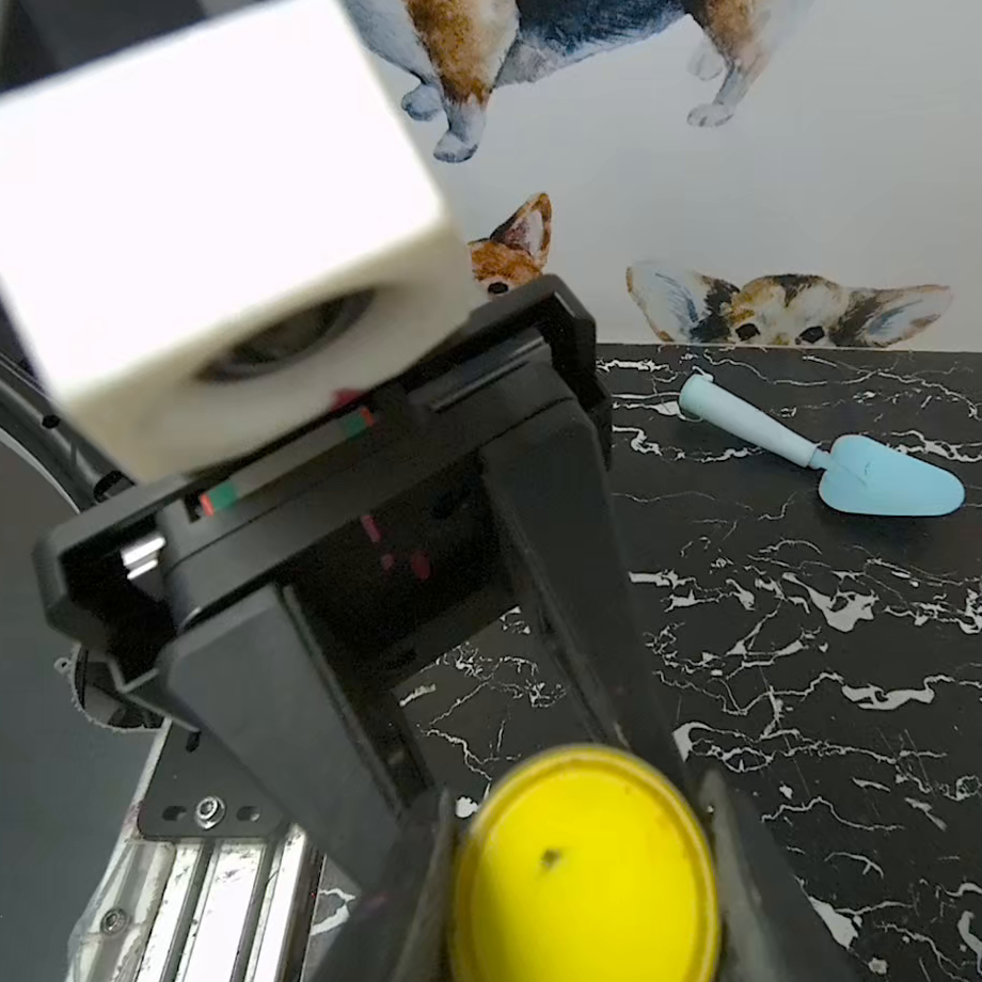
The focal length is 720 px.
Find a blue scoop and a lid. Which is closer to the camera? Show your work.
Blue scoop: pixel (876, 481), depth: about 48.8 cm
Lid: pixel (585, 882), depth: about 8.2 cm
Compare the depths: 8.2 < 48.8
Answer: lid
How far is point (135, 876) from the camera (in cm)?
32.5
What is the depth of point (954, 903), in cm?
33.8
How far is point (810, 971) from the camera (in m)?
0.064
